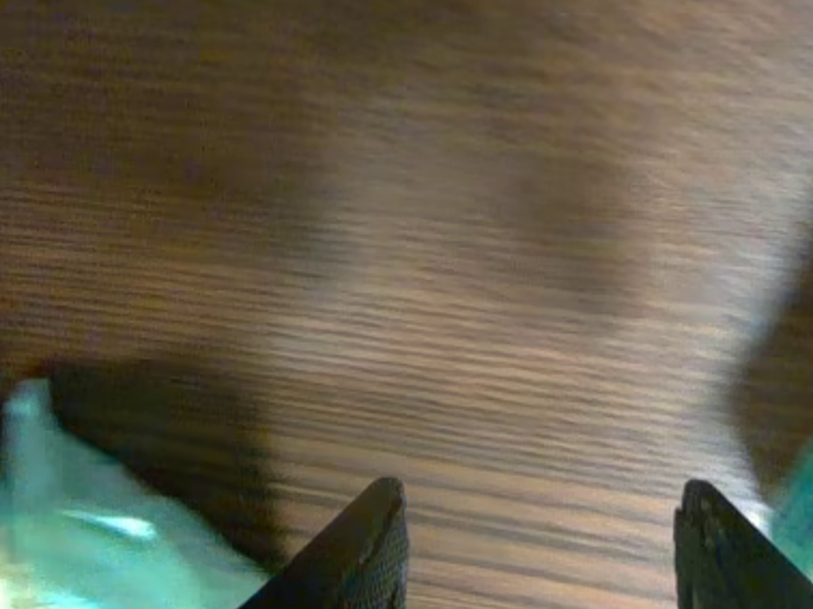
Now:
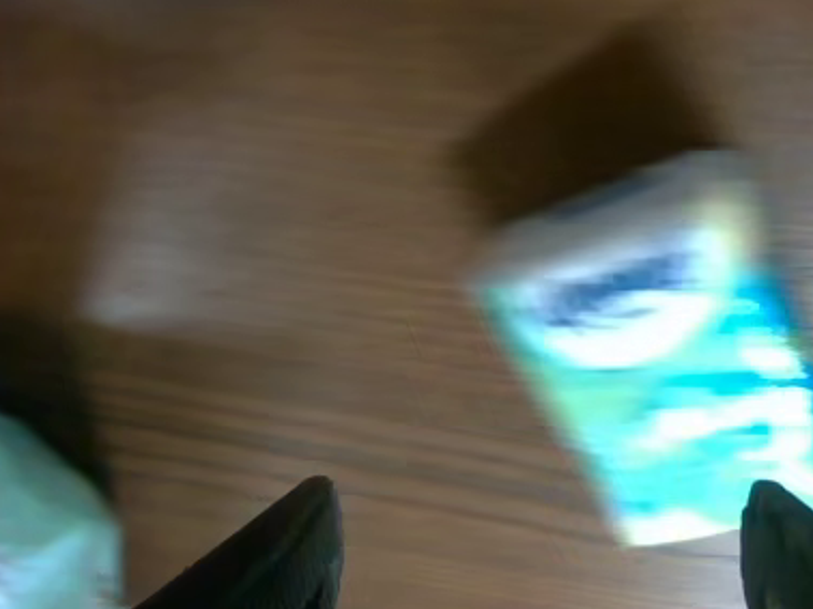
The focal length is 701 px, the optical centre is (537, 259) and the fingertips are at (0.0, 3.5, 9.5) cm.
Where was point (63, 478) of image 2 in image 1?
[250, 587]
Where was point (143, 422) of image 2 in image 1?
[338, 500]
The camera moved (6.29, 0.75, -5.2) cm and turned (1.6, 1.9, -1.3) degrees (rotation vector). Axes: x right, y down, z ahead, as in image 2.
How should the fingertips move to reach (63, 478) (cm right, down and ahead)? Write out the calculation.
Same point in image 1: (250, 587)
Lens distortion: small
Corrected for the turn = (250, 587) rotated by (-1.6, -1.9, 1.3) degrees = (210, 609)
Shift in x = 210 - 63 = 147 px
Pixels from centre = 210 - 537 = -327 px
Depth = (focal length · move right - pixels from centre · move ahead) / shift = (701 · 6.29 - (-327) · (-5.2)) / 147 = (4409.29 - 1700.4) / 147 = 2708.89 / 147 = 18.4 cm
Right of the camera ≈ -12.6 cm
Down from the camera ≈ 5.8 cm
From the fingertips = (right, down, depth) - fingertips = (-12.6, 5.8, 18.4) - (0.0, 3.5, 9.5) = (-12.6, 2.3, 8.9) cm
Between the fingers? no
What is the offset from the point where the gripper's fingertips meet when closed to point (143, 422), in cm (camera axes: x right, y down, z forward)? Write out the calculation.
Same point in image 1: (338, 500)
Lens distortion: small
Corrected for the turn = (338, 500) rotated by (-1.6, -1.9, 1.3) degrees = (305, 520)
Shift in x = 305 - 143 = 162 px
Pixels from centre = 305 - 537 = -232 px
Depth = (focal length · move right - pixels from centre · move ahead) / shift = (701 · 6.29 - (-232) · (-5.2)) / 162 = (4409.29 - 1206.4) / 162 = 3202.89 / 162 = 19.8 cm
Right of the camera ≈ -11.3 cm
Down from the camera ≈ 4.7 cm
From the fingertips = (right, down, depth) - fingertips = (-11.3, 4.7, 19.8) - (0.0, 3.5, 9.5) = (-11.3, 1.2, 10.3) cm
Between the fingers? no
